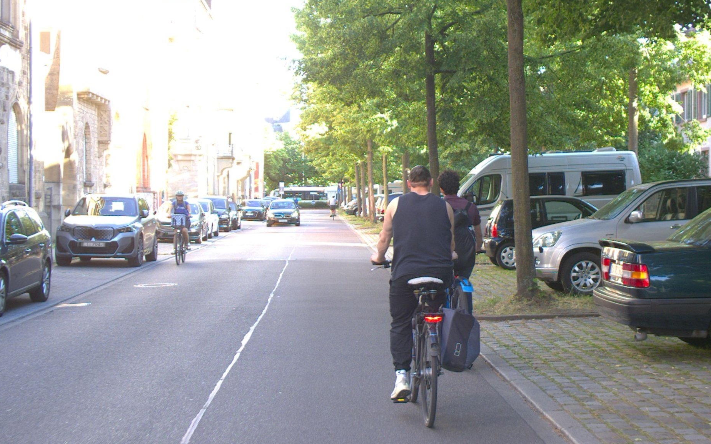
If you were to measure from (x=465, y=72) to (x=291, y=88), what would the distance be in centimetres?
3750

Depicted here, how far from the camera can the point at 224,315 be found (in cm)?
1744

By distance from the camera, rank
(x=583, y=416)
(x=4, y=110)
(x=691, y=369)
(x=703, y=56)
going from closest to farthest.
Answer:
1. (x=583, y=416)
2. (x=691, y=369)
3. (x=4, y=110)
4. (x=703, y=56)

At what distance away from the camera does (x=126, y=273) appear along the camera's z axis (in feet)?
86.1

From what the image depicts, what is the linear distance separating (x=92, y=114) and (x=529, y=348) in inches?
1269

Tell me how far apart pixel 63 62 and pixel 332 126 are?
79.5ft

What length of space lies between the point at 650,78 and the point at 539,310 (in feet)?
75.1

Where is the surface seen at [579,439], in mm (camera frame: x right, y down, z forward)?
(1443, 1392, 8490)

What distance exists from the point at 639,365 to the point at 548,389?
1.59 meters

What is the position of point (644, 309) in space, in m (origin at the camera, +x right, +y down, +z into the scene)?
(2.54, 0.76, 11.62)

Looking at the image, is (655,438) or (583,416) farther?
(583,416)

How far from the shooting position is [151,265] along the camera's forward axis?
29.1 m

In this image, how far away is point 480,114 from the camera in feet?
92.4

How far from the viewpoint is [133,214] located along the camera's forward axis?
2965 cm

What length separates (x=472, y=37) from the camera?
26980 millimetres

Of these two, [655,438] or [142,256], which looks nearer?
[655,438]

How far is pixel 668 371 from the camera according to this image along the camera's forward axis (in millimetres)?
11460

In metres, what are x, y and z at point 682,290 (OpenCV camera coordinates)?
(2.84, 0.59, 11.49)

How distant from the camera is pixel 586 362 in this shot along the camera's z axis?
12.2 metres

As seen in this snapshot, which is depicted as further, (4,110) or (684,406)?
(4,110)

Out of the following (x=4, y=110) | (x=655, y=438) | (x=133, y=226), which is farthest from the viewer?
(x=4, y=110)

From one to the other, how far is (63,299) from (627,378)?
11307 millimetres

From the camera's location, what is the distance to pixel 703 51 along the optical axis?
37.7m
